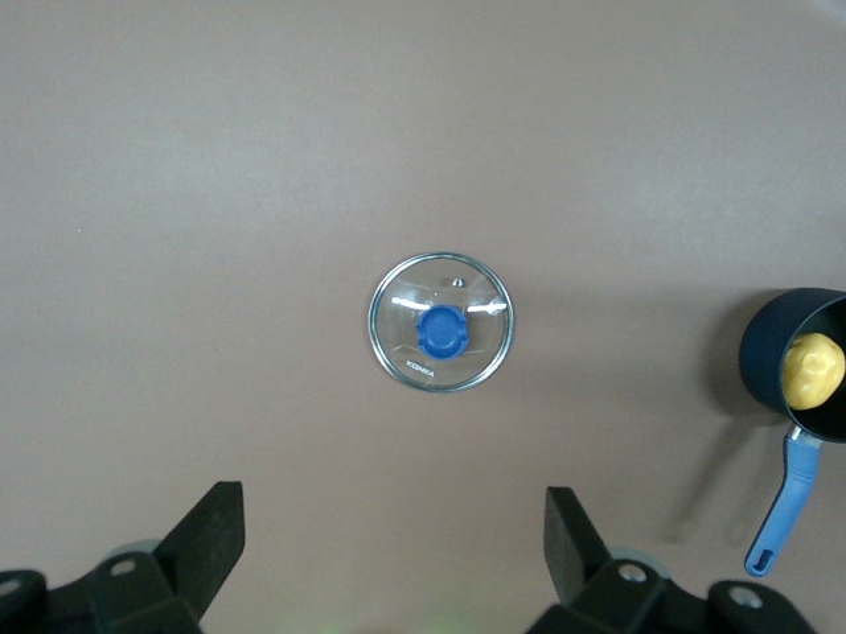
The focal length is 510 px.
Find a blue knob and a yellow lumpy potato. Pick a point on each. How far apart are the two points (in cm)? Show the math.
Blue knob: at (442, 326), depth ≈ 55.7 cm
Yellow lumpy potato: at (814, 362), depth ≈ 55.7 cm
Offset in the image plane ≈ 41.1 cm
Depth offset = 55.7 − 55.7 = 0.0 cm
Straight-line distance = √(offset in the image plane² + depth offset²) = √(41.1² + 0.0²) = 41.1 cm
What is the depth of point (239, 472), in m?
0.651
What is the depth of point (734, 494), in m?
0.660
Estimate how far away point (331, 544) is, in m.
0.670
